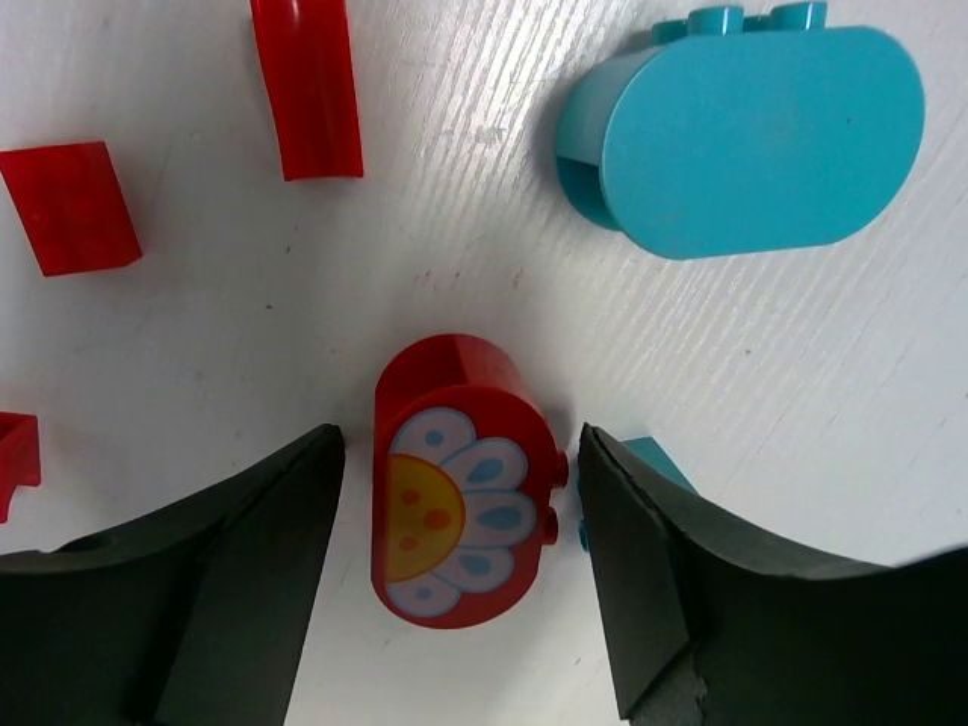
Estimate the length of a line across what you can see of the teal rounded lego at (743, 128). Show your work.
Physical size ≈ 6.7 cm
Endpoints: (557, 147), (922, 111)
Apparent size = sqrt((922 - 557)^2 + (147 - 111)^2) = 367 px
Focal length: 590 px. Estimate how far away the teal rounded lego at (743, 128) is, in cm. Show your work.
Depth = focal length * physical size / apparent size = 590 * 6.7 / 367 = 10.8 cm
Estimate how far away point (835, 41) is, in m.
0.10
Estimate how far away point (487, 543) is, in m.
0.13
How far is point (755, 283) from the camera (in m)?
0.15
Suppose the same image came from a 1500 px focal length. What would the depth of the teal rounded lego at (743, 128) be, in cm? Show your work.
Depth = focal length * physical size / apparent size = 1500 * 6.7 / 367 = 27.4 cm
